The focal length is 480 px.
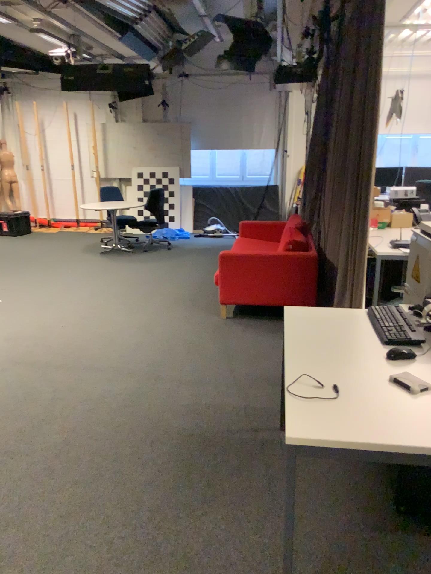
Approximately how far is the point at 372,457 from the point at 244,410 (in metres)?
0.92

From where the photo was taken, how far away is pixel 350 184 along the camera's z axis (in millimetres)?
3578

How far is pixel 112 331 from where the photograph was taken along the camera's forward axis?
4.11 m

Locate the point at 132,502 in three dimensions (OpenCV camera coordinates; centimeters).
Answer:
(-37, 99, 212)

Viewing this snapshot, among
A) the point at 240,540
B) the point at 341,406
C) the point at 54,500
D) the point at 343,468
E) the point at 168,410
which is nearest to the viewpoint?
the point at 341,406

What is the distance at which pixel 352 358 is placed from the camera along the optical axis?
73.6 inches

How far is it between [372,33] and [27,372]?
336 cm

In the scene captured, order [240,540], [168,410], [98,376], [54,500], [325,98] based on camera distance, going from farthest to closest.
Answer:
[325,98]
[98,376]
[168,410]
[54,500]
[240,540]

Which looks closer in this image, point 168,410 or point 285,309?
point 285,309

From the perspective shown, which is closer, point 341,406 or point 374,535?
point 341,406

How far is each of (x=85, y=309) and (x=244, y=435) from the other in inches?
99.6

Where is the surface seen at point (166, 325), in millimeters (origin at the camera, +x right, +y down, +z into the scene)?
(-431, 396, 4230)

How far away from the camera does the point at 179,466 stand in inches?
93.1

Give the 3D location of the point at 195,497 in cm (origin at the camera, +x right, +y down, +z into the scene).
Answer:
(-9, 98, 215)

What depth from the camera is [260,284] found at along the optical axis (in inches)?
170

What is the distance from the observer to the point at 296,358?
188 centimetres

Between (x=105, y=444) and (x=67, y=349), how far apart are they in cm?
139

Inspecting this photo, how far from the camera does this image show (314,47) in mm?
3627

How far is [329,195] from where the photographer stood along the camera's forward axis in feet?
13.1

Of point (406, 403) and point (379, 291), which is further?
point (379, 291)

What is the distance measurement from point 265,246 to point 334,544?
289 centimetres

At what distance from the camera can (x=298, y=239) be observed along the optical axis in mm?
4348

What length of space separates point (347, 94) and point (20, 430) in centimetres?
315
